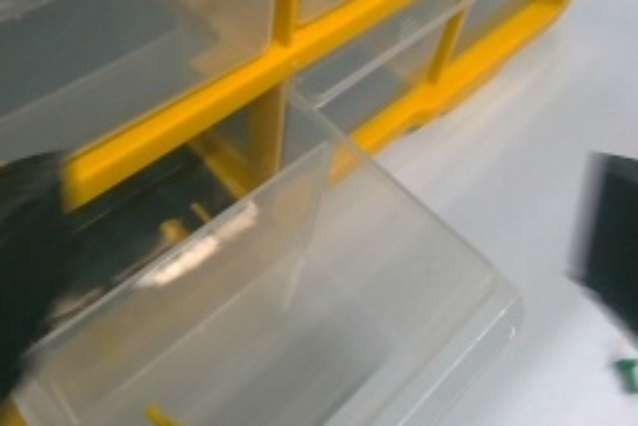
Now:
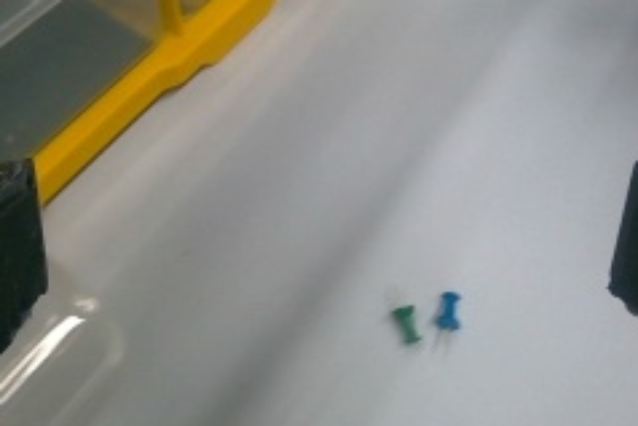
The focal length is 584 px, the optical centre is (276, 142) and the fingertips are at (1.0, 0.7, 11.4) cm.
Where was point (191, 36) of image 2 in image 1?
[443, 86]
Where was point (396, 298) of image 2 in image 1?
[618, 350]
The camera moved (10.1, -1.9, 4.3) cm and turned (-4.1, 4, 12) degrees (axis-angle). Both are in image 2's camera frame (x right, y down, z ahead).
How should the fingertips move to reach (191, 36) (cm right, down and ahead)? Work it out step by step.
In image 1: (443, 86)
Lens distortion: small
Without the rotation = (443, 86) rotated by (4.1, -4, -12) degrees = (382, 16)
Parallax in x = 382 - 191 = 191 px
Pixels from centre = 382 - 276 = 106 px
Depth = (focal length * move right - pixels from centre * move ahead) / parallax = (584 * 10.1 - 106 * 4.3) / 191 = (5898.4 - 455.8) / 191 = 5442.6 / 191 = 28.5 cm
Right of the camera = (x - centre x) * depth / focal length = (191 - 276) * 28.5 / 584 = -4.1 cm
Down from the camera = (y - centre y) * depth / focal length = (36 - 142) * 28.5 / 584 = -5.2 cm
Offset = (right, down, depth) - fingertips = (-4.1, -5.2, 28.5) - (1.0, 0.7, 11.4) = (-5.1, -5.9, 17.1) cm
Is that point where the fingertips would close? no
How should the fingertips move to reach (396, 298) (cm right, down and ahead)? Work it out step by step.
In image 1: (618, 350)
Lens distortion: small
Without the rotation = (618, 350) rotated by (4.1, -4, -12) degrees = (589, 231)
Parallax in x = 589 - 396 = 193 px
Pixels from centre = 589 - 276 = 313 px
Depth = (focal length * move right - pixels from centre * move ahead) / parallax = (584 * 10.1 - 313 * 4.3) / 193 = (5898.4 - 1345.9) / 193 = 4552.5 / 193 = 23.6 cm
Right of the camera = (x - centre x) * depth / focal length = (396 - 276) * 23.6 / 584 = 4.8 cm
Down from the camera = (y - centre y) * depth / focal length = (298 - 142) * 23.6 / 584 = 6.3 cm
Offset = (right, down, depth) - fingertips = (4.8, 6.3, 23.6) - (1.0, 0.7, 11.4) = (3.8, 5.6, 12.2) cm
Is that point where the fingertips would close? no
